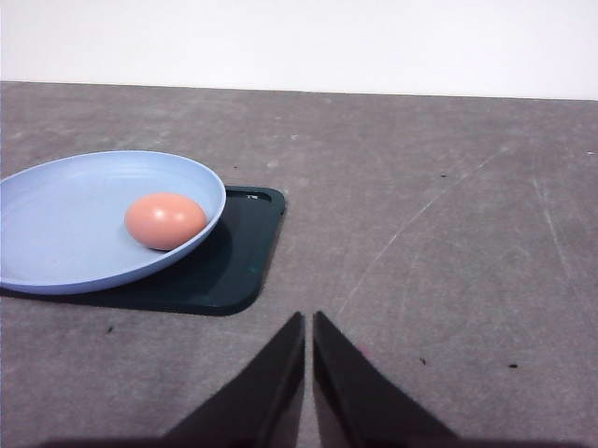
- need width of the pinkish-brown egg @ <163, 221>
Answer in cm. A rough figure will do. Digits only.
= 5
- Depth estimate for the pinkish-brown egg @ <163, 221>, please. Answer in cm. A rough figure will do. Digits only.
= 30
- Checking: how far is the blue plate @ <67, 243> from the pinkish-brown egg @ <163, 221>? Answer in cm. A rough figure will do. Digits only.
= 9
